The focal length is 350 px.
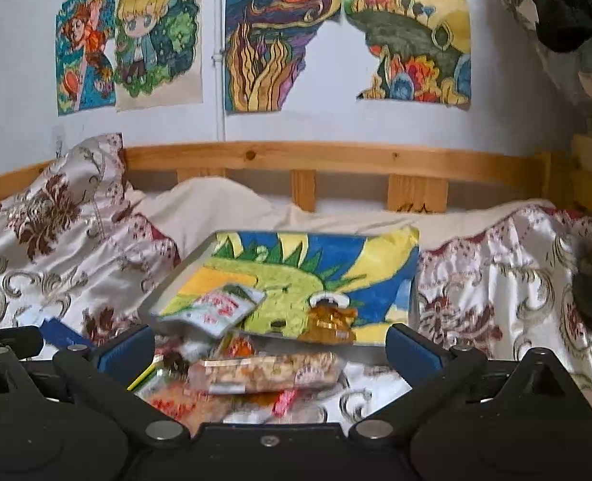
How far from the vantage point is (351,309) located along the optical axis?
0.452 meters

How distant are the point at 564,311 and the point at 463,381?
1.182 feet

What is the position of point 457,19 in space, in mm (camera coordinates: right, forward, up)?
(337, 574, 445)

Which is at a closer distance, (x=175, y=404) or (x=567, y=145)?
(x=175, y=404)

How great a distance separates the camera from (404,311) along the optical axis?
1.411 ft

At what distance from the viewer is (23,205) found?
0.490m

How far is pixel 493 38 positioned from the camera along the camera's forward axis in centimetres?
56.8

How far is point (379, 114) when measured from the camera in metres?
0.688

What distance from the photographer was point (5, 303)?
395 mm

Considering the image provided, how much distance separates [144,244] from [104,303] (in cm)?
15.1

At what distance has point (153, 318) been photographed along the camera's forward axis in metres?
0.440

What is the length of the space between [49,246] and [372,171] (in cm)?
61.2

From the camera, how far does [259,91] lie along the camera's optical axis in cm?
72.5

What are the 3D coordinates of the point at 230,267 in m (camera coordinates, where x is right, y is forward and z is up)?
(-0.109, 0.595, -0.046)

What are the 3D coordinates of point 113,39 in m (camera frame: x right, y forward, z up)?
(-0.466, 0.740, 0.531)

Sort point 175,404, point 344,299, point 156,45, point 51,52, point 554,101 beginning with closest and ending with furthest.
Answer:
point 175,404 < point 344,299 < point 554,101 < point 156,45 < point 51,52

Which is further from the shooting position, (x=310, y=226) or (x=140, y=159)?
(x=140, y=159)

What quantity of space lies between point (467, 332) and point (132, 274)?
0.481 metres

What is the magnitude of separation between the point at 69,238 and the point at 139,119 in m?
0.392

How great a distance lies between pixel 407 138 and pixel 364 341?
0.460 metres

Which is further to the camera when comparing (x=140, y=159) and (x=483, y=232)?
(x=140, y=159)

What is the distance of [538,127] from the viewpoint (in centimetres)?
60.6

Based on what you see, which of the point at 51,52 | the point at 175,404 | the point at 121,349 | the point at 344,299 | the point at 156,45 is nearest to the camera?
the point at 121,349
